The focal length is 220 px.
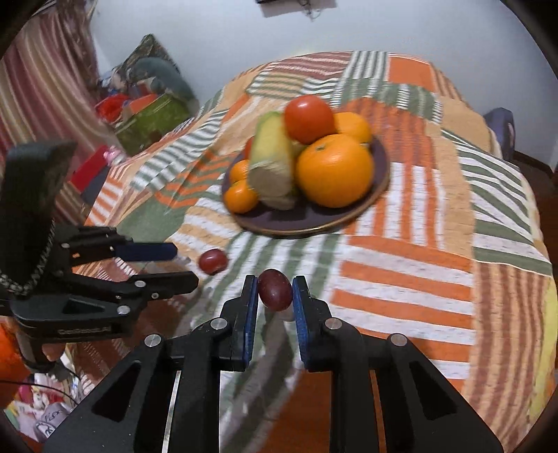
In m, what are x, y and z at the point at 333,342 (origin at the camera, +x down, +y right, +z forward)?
(0.041, 0.023, 0.070)

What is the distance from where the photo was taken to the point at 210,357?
6.1cm

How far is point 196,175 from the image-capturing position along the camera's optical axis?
30.9 cm

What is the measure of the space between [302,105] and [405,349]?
0.19 m

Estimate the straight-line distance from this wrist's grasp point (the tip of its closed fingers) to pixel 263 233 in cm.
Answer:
7.5

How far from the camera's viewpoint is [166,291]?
12.8 cm

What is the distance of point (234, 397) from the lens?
0.353ft

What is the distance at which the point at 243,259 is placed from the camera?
0.18 m

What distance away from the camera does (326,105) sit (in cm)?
16.3

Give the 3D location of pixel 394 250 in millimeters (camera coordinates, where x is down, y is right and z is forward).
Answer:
(14, 91, 142)

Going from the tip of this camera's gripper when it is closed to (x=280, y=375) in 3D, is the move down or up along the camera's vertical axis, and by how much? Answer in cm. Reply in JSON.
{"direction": "down", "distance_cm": 5.3}

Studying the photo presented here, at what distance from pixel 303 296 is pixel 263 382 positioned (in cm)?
6.9

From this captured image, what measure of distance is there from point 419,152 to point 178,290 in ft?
0.90

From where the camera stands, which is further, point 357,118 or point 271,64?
point 271,64

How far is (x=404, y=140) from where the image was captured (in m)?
0.21

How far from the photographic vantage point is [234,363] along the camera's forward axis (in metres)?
0.06

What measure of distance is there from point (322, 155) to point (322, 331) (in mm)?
130

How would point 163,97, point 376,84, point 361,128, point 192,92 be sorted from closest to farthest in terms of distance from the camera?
point 361,128 → point 376,84 → point 163,97 → point 192,92

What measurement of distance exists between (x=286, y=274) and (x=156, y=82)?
5.360 feet

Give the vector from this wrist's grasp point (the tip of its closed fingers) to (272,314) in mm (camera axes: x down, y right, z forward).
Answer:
(21, -1, 11)

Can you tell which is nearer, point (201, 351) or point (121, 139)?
point (201, 351)

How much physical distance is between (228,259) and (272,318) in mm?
73

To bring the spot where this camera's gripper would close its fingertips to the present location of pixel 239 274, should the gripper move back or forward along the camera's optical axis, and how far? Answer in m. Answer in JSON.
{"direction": "forward", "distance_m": 0.044}

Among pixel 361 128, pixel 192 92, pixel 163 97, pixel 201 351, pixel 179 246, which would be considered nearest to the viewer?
pixel 201 351

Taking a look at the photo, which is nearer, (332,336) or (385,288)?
(332,336)

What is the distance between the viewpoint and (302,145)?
0.19 meters

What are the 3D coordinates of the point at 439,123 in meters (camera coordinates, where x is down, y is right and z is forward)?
(-0.183, 0.283, 0.250)
